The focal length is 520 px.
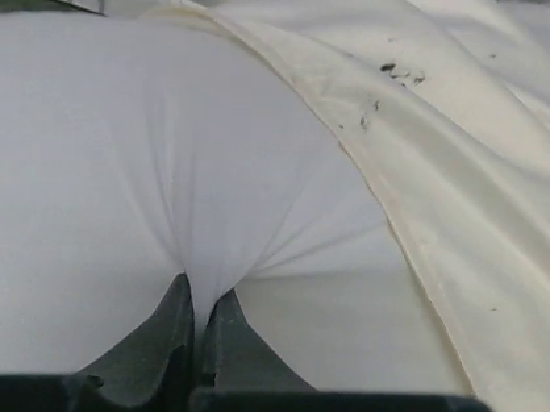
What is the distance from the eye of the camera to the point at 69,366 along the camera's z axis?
148mm

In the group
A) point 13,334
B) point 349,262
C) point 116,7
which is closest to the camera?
point 13,334

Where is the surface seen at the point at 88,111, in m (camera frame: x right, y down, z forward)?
(-0.061, -0.031, 0.166)

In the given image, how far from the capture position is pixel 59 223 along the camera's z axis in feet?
0.510

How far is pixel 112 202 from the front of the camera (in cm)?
16.0

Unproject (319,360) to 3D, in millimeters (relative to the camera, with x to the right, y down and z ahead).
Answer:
(14, 49, 163)

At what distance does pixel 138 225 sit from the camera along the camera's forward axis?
0.159 metres

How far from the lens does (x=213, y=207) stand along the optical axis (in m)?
0.164

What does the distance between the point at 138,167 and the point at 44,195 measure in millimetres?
31

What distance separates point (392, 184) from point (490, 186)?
3.9 cm

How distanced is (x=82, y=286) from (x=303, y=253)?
0.071 meters

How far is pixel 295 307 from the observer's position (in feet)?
0.534

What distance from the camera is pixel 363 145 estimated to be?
0.195 meters

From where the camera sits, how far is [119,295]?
15.3 centimetres

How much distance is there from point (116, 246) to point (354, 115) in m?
0.100

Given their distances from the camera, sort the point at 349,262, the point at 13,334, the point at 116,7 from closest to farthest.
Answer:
the point at 13,334, the point at 349,262, the point at 116,7

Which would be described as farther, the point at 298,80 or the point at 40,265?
the point at 298,80

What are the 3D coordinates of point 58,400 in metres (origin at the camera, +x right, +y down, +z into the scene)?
(-0.015, 0.013, 0.033)

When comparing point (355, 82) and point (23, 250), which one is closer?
point (23, 250)

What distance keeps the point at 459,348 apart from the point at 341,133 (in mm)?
88

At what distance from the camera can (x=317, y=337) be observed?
164mm

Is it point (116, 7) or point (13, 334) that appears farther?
point (116, 7)

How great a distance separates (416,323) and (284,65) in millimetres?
104
